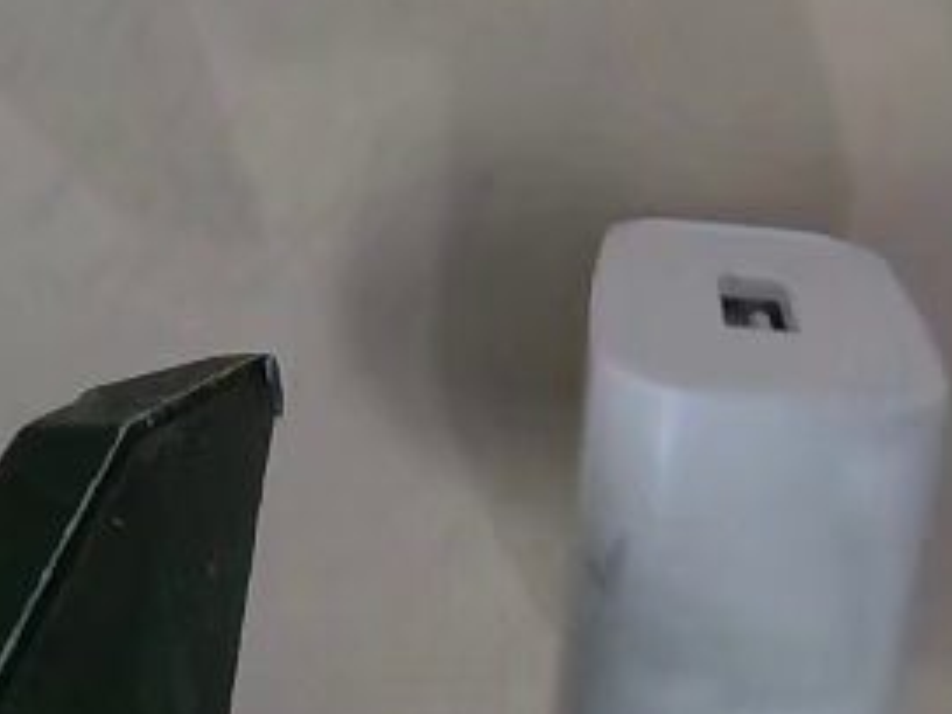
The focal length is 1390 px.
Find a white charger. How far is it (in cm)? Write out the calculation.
Location: (764, 407)
Edges: (574, 605), (905, 631)
Size in the image = sqrt((905 - 574)^2 + (631 - 605)^2) = 332 px
True size ≈ 2.1 cm
Distance = focal length * true size / size in the image = 1390 * 2.1 / 332 = 8.8 cm
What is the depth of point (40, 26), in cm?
11.5
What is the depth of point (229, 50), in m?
0.116
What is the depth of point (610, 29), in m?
0.114
